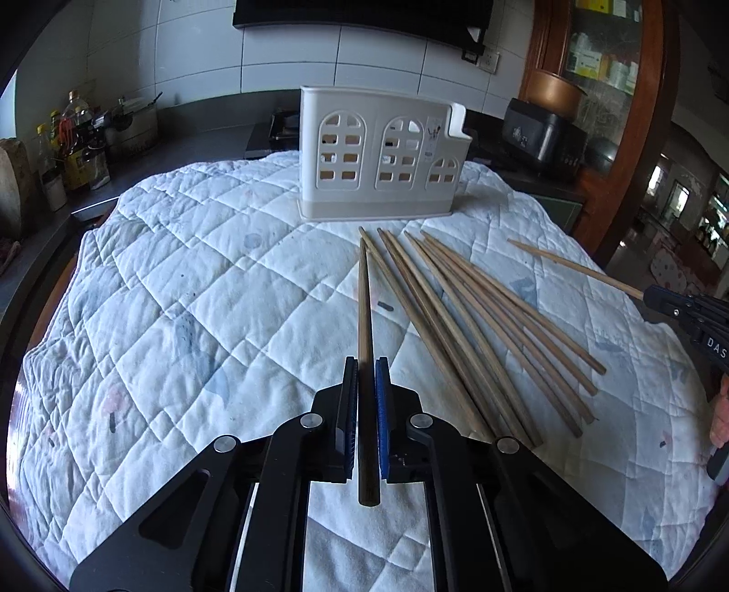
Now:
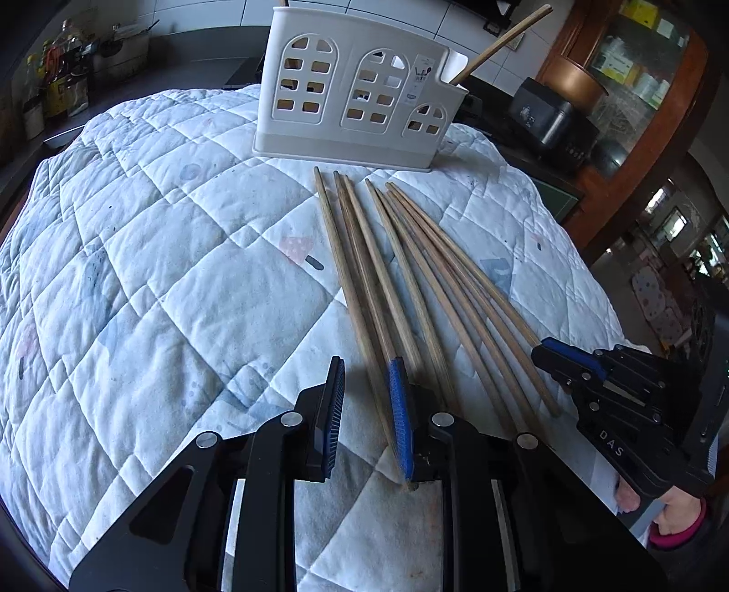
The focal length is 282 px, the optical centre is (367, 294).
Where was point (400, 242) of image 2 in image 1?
[445, 279]
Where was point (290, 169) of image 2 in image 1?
[340, 231]
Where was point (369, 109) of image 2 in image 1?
[396, 171]
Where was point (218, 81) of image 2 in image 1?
[236, 150]
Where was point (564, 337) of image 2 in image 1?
[588, 331]
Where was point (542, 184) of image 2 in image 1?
[547, 199]
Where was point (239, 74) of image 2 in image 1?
[253, 141]
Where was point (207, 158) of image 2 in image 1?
[264, 227]
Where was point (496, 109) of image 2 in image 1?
[490, 135]
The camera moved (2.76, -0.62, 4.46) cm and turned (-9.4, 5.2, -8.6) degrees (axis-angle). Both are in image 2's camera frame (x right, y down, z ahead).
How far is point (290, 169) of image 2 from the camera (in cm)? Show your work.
In image 1: (340, 231)
Lens distortion: too large to triangulate
Estimated depth: about 22.0 cm
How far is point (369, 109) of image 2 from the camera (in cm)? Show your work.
In image 1: (396, 171)
Lens distortion: too large to triangulate
Estimated depth: about 20.7 cm
